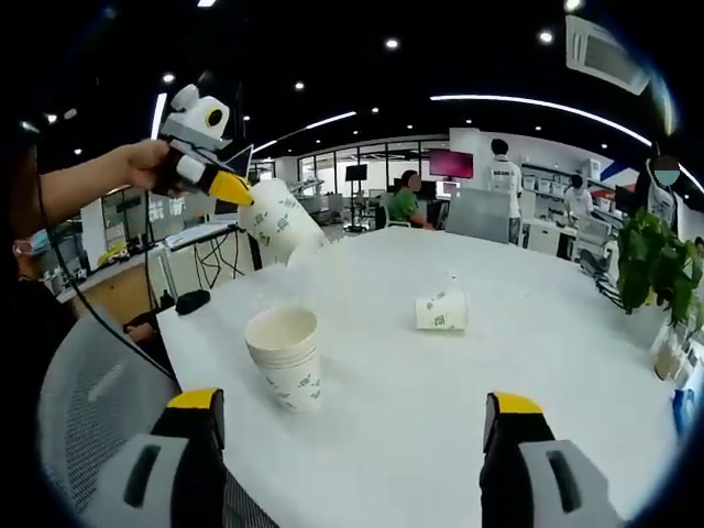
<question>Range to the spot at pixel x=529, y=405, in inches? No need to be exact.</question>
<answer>Estimated at 3 inches.</answer>
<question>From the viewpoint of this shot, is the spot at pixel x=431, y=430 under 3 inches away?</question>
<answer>nope</answer>
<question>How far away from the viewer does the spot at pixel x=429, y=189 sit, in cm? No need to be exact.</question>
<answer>Estimated at 318 centimeters.</answer>
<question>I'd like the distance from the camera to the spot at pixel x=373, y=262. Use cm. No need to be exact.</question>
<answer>70 centimeters, roughly.</answer>
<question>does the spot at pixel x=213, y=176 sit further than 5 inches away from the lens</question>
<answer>yep</answer>
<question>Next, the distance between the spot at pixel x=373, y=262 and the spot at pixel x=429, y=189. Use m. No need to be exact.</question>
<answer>Just about 3.03 meters.</answer>
